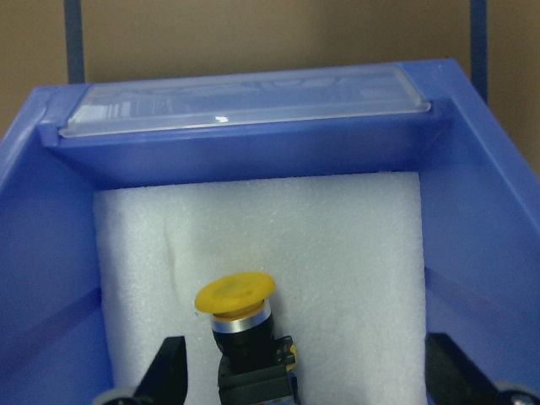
Need the yellow button's length. Reply in plain English.

I'd say 1.5 inches.

What's the camera depth reading for the yellow button? Reply in plain English.

Depth: 7.1 inches.

